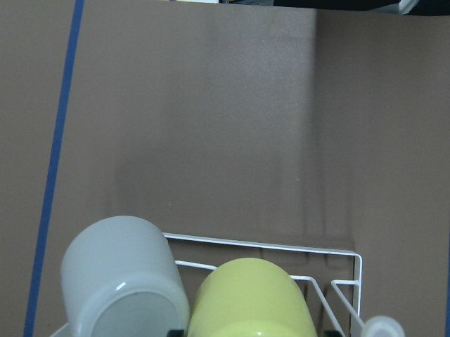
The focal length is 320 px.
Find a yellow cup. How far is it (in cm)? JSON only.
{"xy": [249, 298], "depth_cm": 15.6}
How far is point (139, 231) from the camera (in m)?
0.21
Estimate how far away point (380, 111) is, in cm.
31.8
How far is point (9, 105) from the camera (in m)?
0.34
